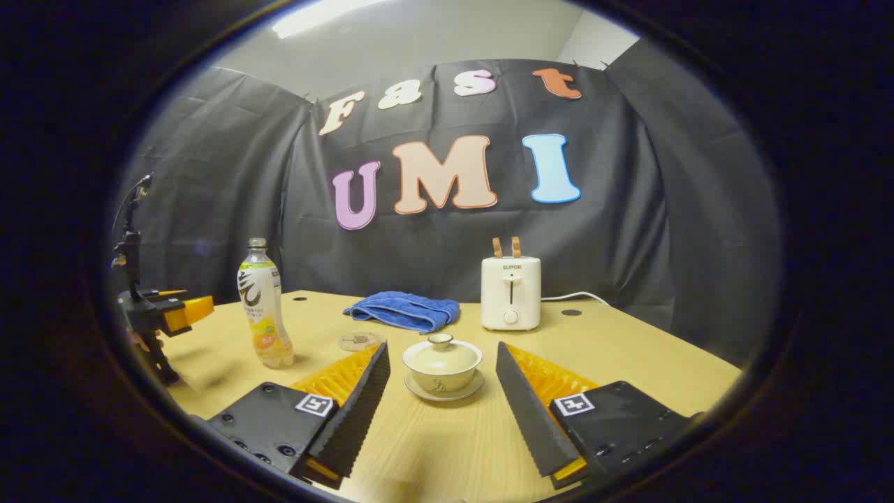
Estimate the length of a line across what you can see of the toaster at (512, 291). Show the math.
True size ≈ 13.5 cm
Edges: (480, 291), (540, 291)
Size in the image = 540 − 480 = 60 px
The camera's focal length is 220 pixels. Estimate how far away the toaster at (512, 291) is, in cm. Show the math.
Distance from the camera = focal length × true size / size in the image = 220 × 13.5 / 60 = 49.5 cm
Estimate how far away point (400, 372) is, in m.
0.294
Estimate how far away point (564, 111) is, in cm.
67.7
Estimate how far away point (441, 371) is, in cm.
21.0
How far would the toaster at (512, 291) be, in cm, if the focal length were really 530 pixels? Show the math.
Distance from the camera = focal length × true size / size in the image = 530 × 13.5 / 60 = 119.2 cm
